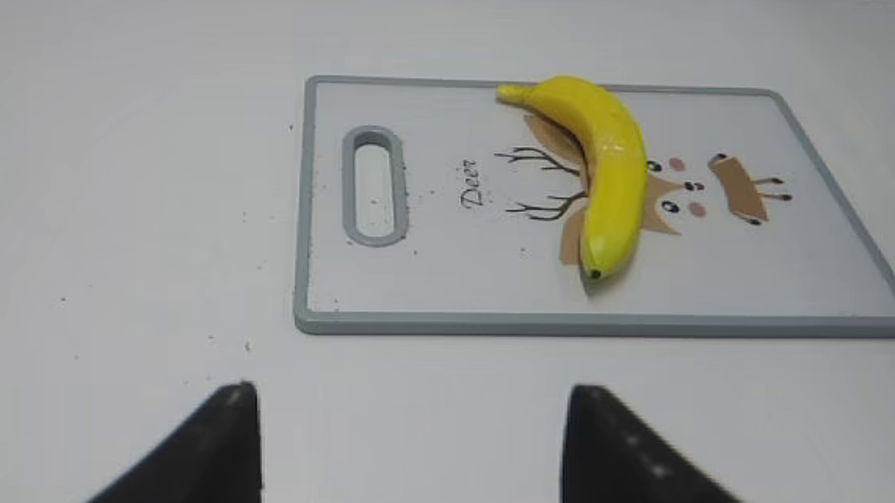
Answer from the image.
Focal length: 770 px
Q1. Need the left-right offset of the board near x=833, y=275 wrt the fingertips. Report lengths in centimeters. No need to be exact.
A1. 26 centimeters to the right

Q2. From the camera, how far is the board near x=833, y=275? Report lengths in centimeters. No need to be exact.
A2. 47 centimeters

